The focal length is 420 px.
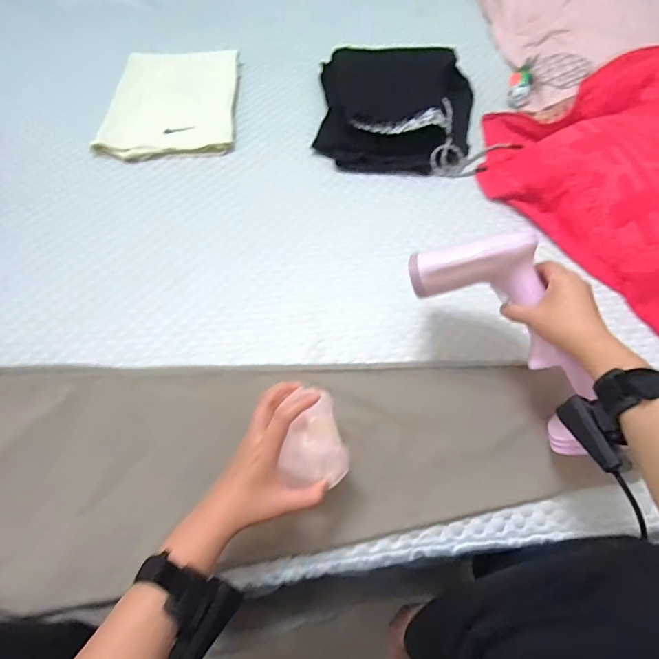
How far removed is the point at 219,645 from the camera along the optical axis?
0.469m

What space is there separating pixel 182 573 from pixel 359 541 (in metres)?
0.195

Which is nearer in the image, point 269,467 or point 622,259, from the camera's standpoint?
point 269,467

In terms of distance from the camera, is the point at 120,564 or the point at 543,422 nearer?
the point at 120,564

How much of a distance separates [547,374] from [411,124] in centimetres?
46.8

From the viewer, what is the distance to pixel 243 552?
449 millimetres

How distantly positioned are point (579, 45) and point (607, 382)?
2.531 ft

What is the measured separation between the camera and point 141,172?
75.5 cm

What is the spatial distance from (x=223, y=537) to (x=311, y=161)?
62.3cm

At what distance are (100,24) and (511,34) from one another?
107.4cm

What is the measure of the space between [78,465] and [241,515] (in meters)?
0.230

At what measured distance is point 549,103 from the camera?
0.803m

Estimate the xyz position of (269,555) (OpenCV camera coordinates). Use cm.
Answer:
(-6.4, 24.1, 45.3)

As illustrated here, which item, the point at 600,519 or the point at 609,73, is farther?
the point at 609,73

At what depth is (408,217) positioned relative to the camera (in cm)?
69.0

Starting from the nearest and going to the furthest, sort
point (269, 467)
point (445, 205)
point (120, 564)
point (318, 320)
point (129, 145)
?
1. point (269, 467)
2. point (120, 564)
3. point (318, 320)
4. point (445, 205)
5. point (129, 145)

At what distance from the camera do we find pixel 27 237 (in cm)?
67.7

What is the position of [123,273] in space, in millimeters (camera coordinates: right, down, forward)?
(-312, -85, 641)

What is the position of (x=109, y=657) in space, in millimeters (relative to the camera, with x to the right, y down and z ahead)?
(-156, 234, 302)

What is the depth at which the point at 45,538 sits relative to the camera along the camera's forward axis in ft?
1.468

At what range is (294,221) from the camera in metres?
0.687

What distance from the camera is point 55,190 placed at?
718mm

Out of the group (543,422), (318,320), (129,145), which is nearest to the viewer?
(543,422)
